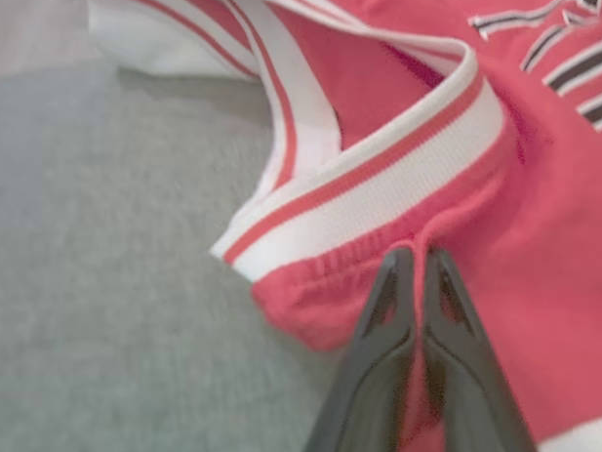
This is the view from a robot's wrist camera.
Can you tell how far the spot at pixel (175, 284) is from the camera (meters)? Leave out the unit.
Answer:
0.137
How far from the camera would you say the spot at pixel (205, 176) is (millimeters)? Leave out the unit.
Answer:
166
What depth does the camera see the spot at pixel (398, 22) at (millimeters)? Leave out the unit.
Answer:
155
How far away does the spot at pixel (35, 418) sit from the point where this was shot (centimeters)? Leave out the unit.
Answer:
11.9
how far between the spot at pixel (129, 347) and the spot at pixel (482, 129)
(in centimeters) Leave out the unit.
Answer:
10.2
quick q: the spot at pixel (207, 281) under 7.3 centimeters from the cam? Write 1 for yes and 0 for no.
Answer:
0
